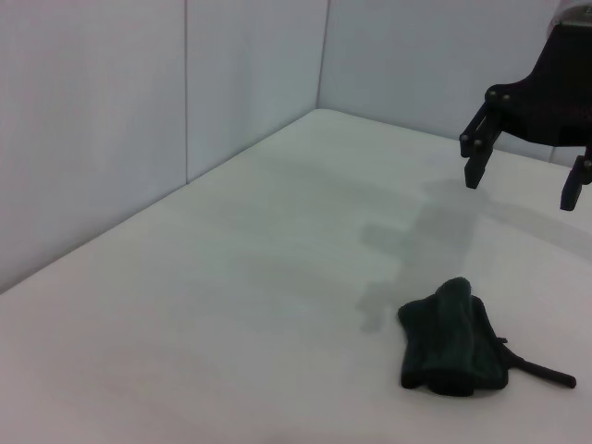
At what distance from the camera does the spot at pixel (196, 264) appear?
55.6 cm
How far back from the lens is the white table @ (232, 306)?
50.6 cm
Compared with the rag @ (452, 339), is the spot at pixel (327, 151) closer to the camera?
No
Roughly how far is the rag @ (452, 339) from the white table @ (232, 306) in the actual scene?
19.0 cm
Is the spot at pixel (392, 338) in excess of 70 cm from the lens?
No
